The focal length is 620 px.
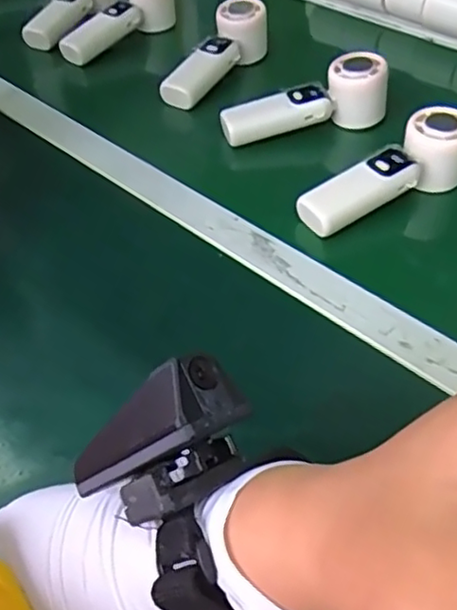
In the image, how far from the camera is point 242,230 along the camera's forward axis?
52.7cm

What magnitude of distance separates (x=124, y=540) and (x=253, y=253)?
12.12 inches

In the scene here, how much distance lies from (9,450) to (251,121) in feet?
1.242

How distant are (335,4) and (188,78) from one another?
305 millimetres

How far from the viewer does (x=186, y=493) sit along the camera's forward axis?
0.642ft

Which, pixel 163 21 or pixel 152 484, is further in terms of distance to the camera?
pixel 163 21

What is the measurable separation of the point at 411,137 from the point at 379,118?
93 mm

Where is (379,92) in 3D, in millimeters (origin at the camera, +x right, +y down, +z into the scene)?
(147, -207, 608)

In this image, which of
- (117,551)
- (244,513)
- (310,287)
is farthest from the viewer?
(310,287)

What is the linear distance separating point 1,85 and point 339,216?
0.397 meters

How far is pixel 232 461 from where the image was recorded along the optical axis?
0.208 metres

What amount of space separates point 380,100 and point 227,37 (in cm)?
19.5

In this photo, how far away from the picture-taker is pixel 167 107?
26.56 inches

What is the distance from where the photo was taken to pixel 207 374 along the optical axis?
0.203 metres

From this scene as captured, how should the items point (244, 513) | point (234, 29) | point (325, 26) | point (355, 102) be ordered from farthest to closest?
point (325, 26)
point (234, 29)
point (355, 102)
point (244, 513)

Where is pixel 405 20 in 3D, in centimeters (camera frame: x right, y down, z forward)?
(21.6, -34.8, 76.7)

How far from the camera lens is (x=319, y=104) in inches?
23.82

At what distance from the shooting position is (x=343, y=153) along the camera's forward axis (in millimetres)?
648

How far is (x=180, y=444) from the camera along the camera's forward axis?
0.190 meters

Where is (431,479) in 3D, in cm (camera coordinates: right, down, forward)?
(4.3, 3.7, 13.1)

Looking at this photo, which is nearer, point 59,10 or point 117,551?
point 117,551

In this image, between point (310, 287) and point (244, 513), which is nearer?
point (244, 513)

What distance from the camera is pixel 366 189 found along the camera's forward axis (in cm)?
51.7
